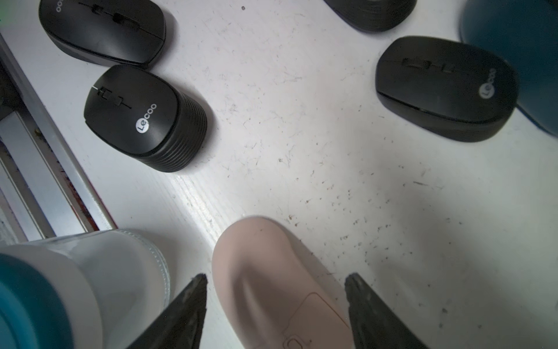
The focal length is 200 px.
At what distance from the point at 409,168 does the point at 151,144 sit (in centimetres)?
19.1

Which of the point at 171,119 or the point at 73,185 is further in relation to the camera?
the point at 73,185

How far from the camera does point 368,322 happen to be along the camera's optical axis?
74 mm

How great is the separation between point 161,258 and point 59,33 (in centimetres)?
17.4

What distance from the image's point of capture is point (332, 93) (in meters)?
0.16

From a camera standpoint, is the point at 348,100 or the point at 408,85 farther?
the point at 348,100

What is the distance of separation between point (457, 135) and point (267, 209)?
0.15 m

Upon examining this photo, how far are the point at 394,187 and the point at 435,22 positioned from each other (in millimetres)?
140

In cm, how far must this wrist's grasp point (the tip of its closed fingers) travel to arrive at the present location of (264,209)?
6.3

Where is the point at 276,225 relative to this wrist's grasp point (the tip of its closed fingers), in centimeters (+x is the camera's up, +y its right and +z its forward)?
(1.3, -0.1, 5.6)

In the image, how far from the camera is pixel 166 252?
15.1 centimetres

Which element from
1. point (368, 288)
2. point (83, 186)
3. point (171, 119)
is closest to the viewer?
point (368, 288)

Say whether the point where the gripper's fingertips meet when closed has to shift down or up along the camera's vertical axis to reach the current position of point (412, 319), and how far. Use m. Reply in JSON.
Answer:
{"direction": "down", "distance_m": 0.048}

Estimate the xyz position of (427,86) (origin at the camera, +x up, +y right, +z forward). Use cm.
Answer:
(5.6, 10.5, 13.7)

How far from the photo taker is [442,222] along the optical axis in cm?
14.9

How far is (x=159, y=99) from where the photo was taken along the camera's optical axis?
0.14 m

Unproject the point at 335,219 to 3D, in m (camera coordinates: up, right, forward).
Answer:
(-0.033, 0.045, 0.151)

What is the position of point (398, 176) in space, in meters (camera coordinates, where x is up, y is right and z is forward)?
(-0.003, 0.095, 0.154)

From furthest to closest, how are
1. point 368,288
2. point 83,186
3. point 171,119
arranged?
point 83,186 → point 171,119 → point 368,288

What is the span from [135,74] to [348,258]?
0.664 ft

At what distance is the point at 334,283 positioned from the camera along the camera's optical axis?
14.5 centimetres

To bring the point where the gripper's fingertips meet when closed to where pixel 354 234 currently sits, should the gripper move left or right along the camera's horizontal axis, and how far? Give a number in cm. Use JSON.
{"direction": "right", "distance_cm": 5.8}

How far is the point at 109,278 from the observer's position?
0.10 meters

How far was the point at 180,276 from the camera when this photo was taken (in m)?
0.15

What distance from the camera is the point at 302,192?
0.15m

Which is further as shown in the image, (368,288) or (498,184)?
(498,184)
